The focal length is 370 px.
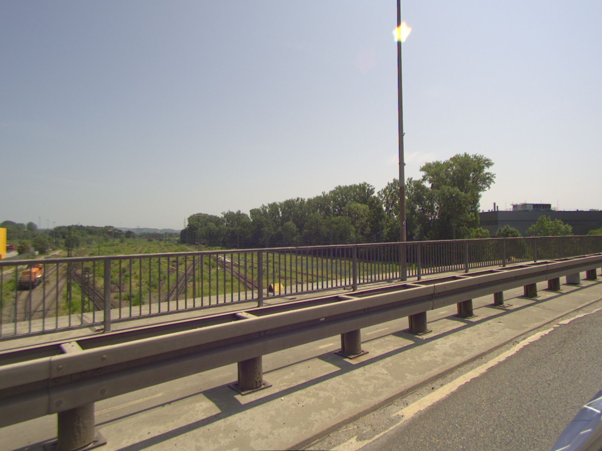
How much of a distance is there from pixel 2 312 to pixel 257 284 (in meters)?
41.1

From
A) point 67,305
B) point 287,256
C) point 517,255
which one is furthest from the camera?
point 67,305

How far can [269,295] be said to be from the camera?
62489 mm

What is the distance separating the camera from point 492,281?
5.81 meters

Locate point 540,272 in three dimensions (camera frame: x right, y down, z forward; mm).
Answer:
(4477, 845, 7065)

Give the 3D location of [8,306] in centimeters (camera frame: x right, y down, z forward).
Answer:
(-4270, 1137, 5399)

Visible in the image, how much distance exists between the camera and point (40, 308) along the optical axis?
52269 mm

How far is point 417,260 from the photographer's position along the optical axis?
9.72 meters

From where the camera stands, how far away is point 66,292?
172 ft

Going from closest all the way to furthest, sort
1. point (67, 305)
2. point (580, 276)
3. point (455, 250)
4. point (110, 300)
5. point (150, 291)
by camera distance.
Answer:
point (580, 276) < point (455, 250) < point (67, 305) < point (110, 300) < point (150, 291)

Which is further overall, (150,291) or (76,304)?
(150,291)

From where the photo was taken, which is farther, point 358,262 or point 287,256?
point 358,262

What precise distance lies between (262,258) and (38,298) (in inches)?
2713

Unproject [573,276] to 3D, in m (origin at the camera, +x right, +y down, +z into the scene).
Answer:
(6.61, 1.19, 9.17)

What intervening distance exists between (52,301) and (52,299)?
3419 millimetres

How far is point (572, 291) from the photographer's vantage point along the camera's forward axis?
797cm

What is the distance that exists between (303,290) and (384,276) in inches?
2228

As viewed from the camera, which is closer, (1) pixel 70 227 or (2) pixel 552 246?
(2) pixel 552 246

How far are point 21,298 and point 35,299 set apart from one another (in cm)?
355

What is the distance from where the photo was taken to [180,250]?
5.60 meters

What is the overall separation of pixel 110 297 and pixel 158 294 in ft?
24.9

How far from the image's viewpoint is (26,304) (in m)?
55.5

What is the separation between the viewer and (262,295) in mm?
62371
